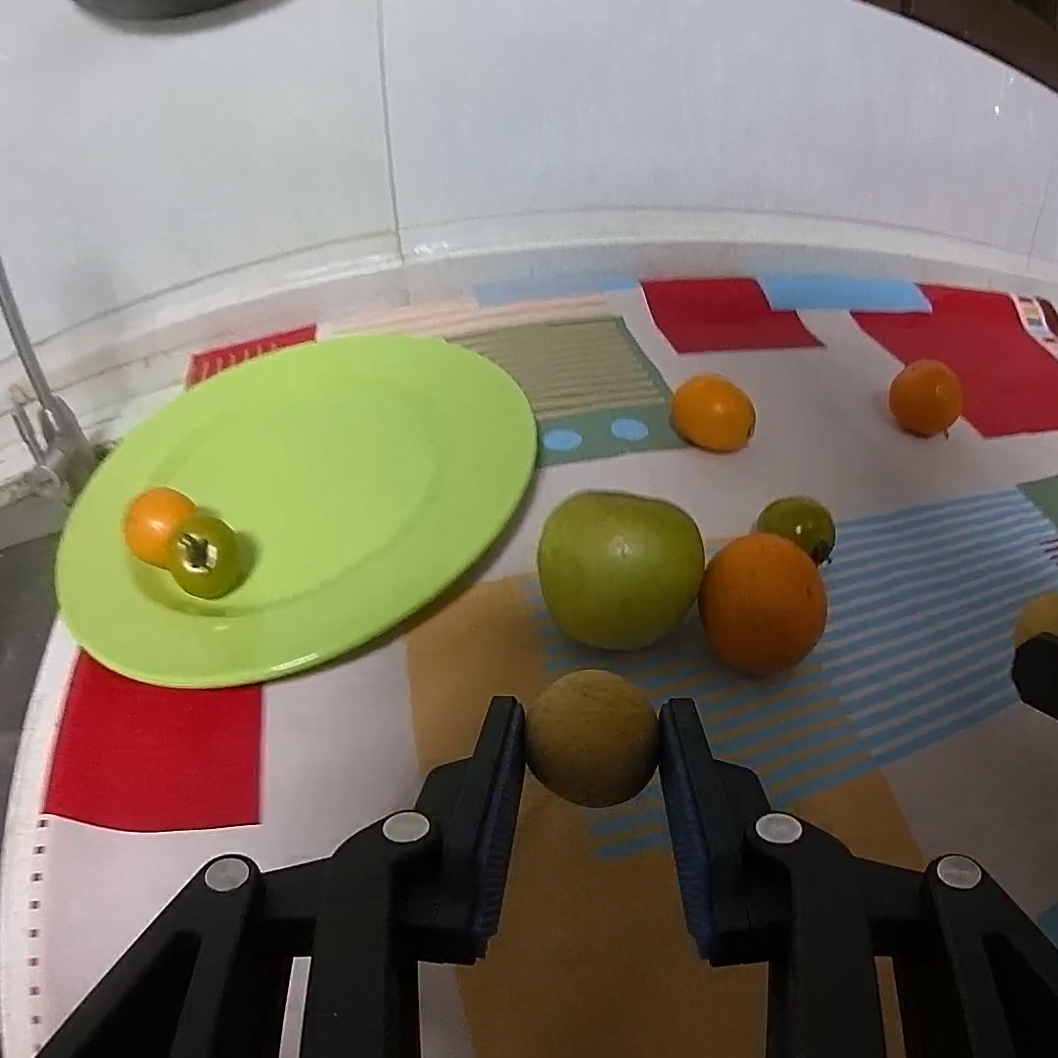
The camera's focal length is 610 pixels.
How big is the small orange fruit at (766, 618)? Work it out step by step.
Real size ≈ 4.1 cm
Endpoints: (744, 535), (781, 669)
Apparent size = √((781 - 744)² + (669 - 535)²) = 139 px
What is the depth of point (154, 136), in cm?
21.9
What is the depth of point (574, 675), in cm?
12.0
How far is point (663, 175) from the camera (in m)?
0.34
